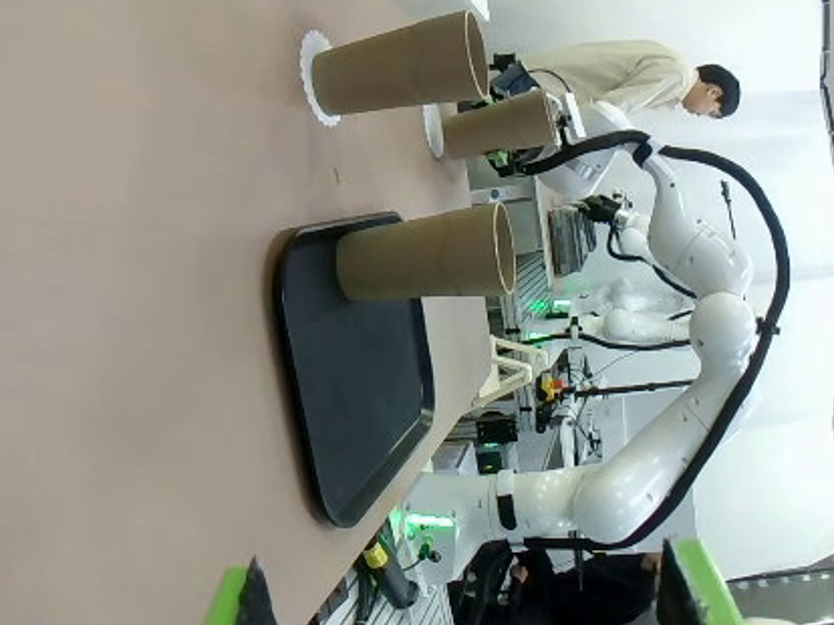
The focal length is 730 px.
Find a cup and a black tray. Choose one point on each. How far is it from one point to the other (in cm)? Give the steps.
Cup: pixel (422, 63), depth ≈ 62.9 cm
Black tray: pixel (357, 361), depth ≈ 70.6 cm
Offset across the image ≈ 27.9 cm
Depth offset = 70.6 − 62.9 = 7.7 cm
Distance = √(offset across the image² + depth offset²) = √(27.9² + 7.7²) = 28.9 cm
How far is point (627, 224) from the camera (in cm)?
260.2
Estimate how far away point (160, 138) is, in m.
0.43
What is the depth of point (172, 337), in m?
0.43
